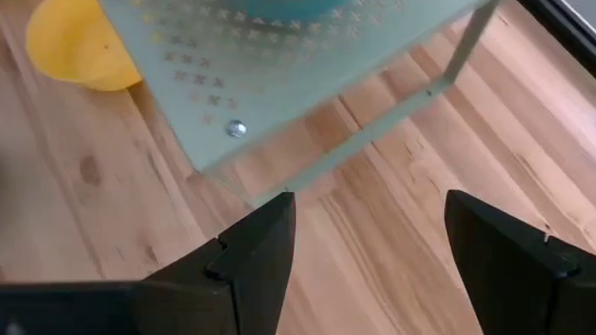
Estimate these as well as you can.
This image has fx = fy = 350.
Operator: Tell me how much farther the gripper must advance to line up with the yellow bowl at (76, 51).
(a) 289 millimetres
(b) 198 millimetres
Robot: (a) 289 millimetres
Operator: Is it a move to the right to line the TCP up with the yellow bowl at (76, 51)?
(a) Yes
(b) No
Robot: (b) No
